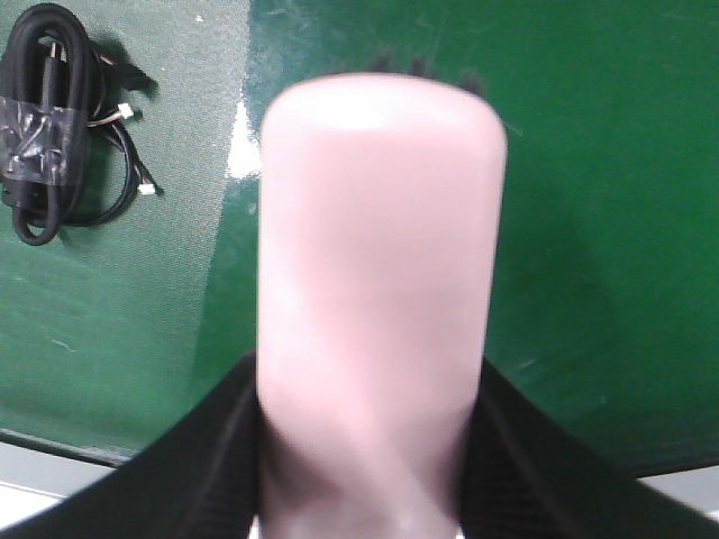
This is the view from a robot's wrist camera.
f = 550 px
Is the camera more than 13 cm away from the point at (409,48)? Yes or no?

yes

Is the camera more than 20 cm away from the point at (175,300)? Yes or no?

yes

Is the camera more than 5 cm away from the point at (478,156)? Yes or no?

yes

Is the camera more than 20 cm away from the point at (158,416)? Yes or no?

yes

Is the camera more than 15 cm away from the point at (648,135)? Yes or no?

yes

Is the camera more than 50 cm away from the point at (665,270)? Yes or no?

no

